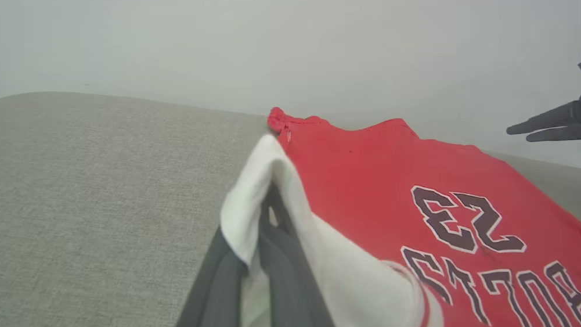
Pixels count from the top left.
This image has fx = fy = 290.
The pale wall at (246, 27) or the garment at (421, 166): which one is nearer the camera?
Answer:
The garment, by the look of it.
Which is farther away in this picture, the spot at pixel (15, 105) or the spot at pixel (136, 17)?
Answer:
The spot at pixel (136, 17) sits farther back.
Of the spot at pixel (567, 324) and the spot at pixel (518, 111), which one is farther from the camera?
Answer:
The spot at pixel (518, 111), by depth.
